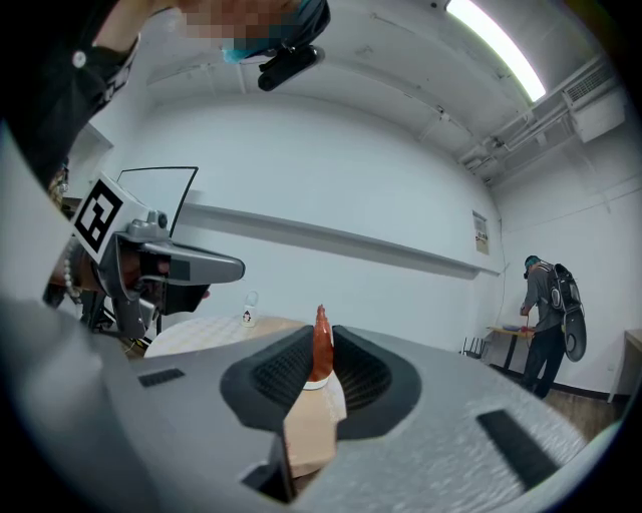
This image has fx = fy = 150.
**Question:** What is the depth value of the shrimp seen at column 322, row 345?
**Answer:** 102 millimeters

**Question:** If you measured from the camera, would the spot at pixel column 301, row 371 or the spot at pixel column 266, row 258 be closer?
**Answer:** the spot at pixel column 301, row 371

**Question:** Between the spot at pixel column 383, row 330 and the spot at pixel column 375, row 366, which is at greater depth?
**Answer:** the spot at pixel column 383, row 330

